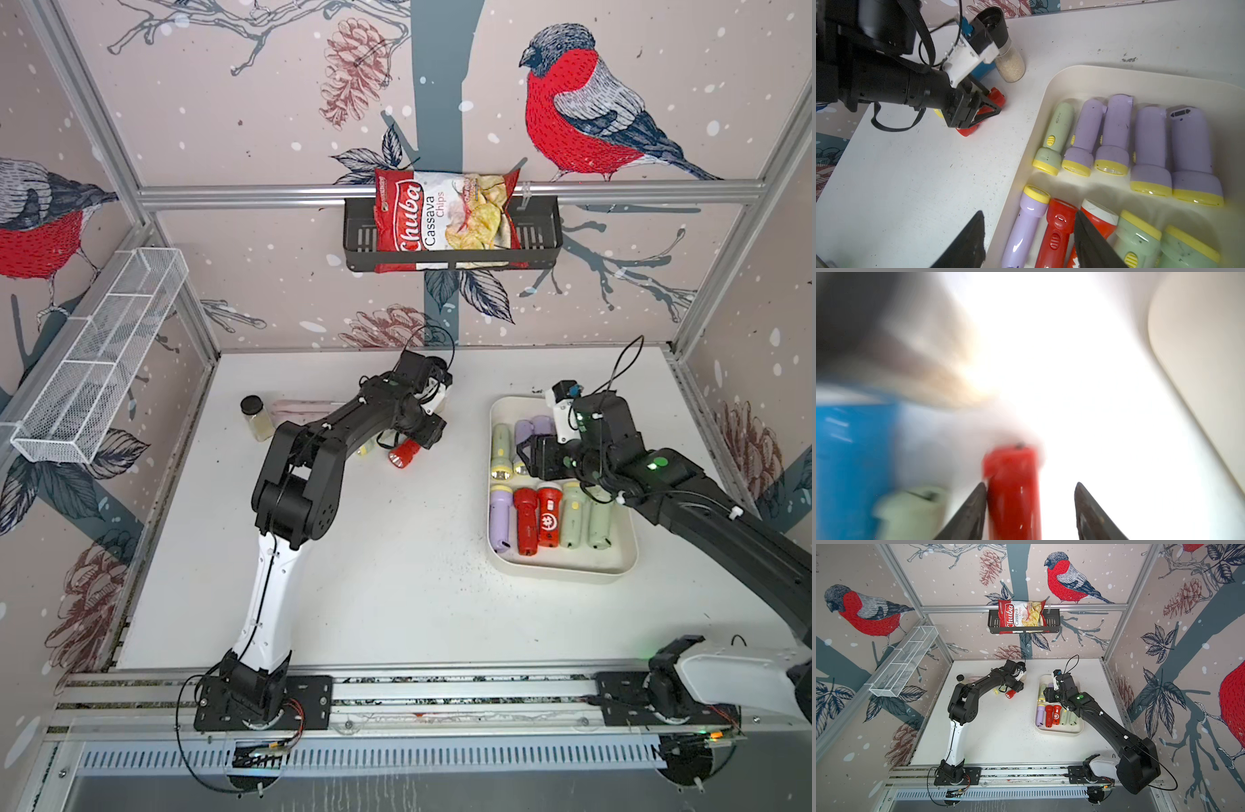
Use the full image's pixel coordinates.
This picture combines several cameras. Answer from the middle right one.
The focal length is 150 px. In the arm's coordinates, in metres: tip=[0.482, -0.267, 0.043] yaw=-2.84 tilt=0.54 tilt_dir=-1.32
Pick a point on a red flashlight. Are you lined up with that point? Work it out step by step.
Red flashlight: at (1013, 492)
Spot straight below the gripper: (1029, 488)
Error right in the picture ≈ -0.010 m
Error up in the picture ≈ 0.003 m
Picture right, in the arm's axes = (cos(yaw), sin(yaw)) = (cos(-2.84), sin(-2.84)) = (-0.955, -0.297)
Picture up, in the arm's axes = (-sin(yaw), cos(yaw)) = (0.297, -0.955)
Move = error right × picture right + error up × picture up = -0.010 × (-0.955, -0.297) + 0.003 × (0.297, -0.955) = (0.010, 0.000) m
Goal = tip + move = (0.482, -0.267) + (0.010, 0.000) = (0.492, -0.267) m
Length of the move = √(0.010² + 0.000²) = 0.010 m
Lined up (within 0.02 m)? 0.010 < 0.02, so yes
